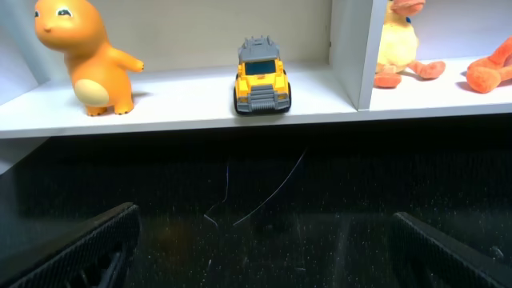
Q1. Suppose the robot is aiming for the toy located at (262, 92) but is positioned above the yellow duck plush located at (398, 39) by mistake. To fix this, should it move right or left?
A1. left

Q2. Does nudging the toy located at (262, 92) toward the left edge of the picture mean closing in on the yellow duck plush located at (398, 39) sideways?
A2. no

